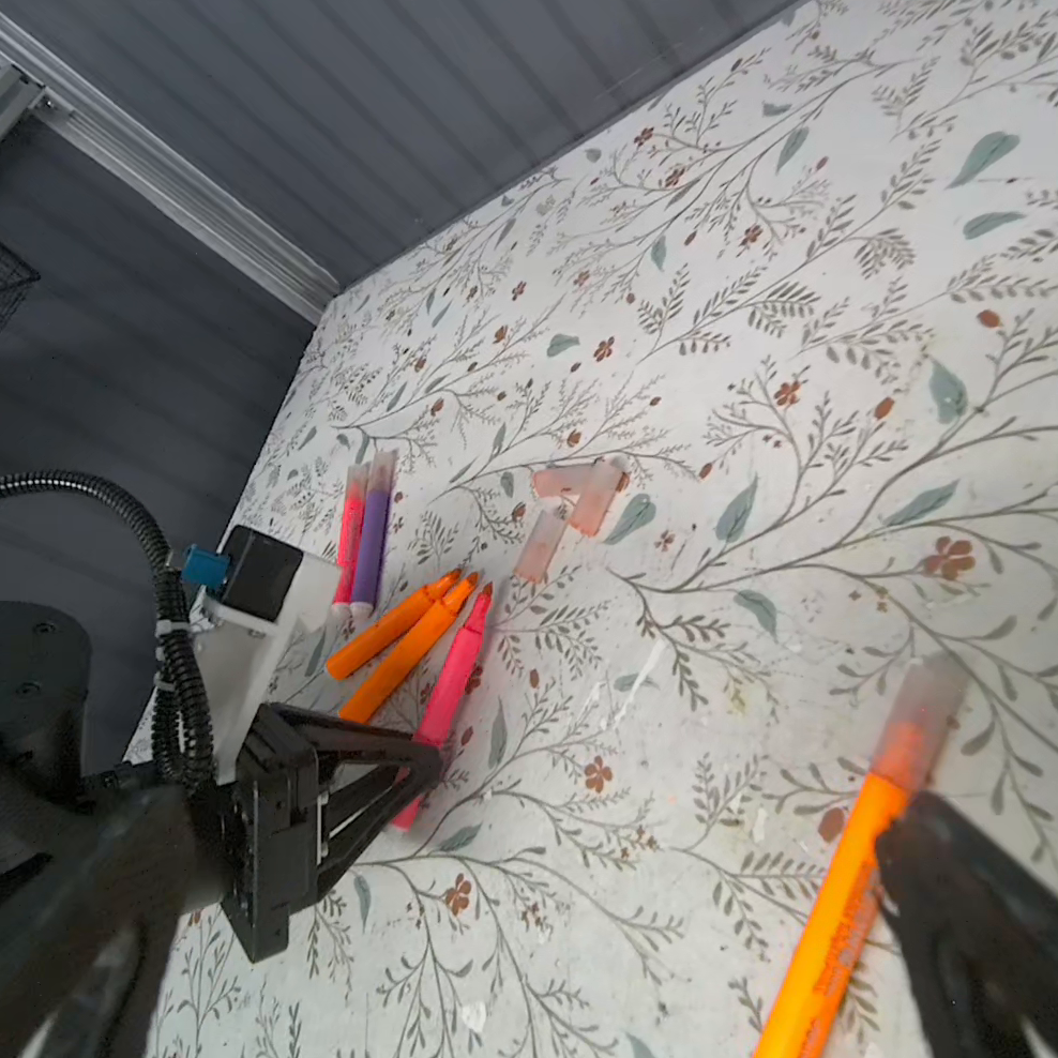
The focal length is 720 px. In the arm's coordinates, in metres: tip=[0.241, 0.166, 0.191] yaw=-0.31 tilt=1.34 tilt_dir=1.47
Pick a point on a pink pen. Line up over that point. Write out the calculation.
Pink pen: at (465, 649)
Where the gripper would land: (980, 1012)
Gap right in the image ~ -0.191 m
Gap up in the image ~ 0.164 m
Image right, in the arm's axes = (cos(yaw), sin(yaw)) = (cos(-0.31), sin(-0.31)) = (0.952, -0.305)
Image up, in the arm's axes = (-sin(yaw), cos(yaw)) = (0.305, 0.952)
Move = gap right * image right + gap up * image up = -0.191 * (0.952, -0.305) + 0.164 * (0.305, 0.952) = (-0.132, 0.214) m
Target = tip + move = (0.241, 0.166) + (-0.132, 0.214) = (0.109, 0.380) m
Distance to move = sqrt((-0.132)**2 + 0.214**2) = 0.251 m
Lined up before moving (within 0.02 m)? 0.251 >= 0.02, so no
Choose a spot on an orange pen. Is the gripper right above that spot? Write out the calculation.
Orange pen: at (401, 618)
Where the gripper would land: (980, 1012)
Gap right in the image ~ -0.252 m
Gap up in the image ~ 0.206 m
Image right, in the arm's axes = (cos(yaw), sin(yaw)) = (cos(-0.31), sin(-0.31)) = (0.952, -0.305)
Image up, in the arm's axes = (-sin(yaw), cos(yaw)) = (0.305, 0.952)
Move = gap right * image right + gap up * image up = -0.252 * (0.952, -0.305) + 0.206 * (0.305, 0.952) = (-0.177, 0.273) m
Target = tip + move = (0.241, 0.166) + (-0.177, 0.273) = (0.064, 0.439) m
Distance to move = sqrt((-0.177)**2 + 0.273**2) = 0.325 m
Lined up (within 0.02 m)? 0.325 >= 0.02, so no
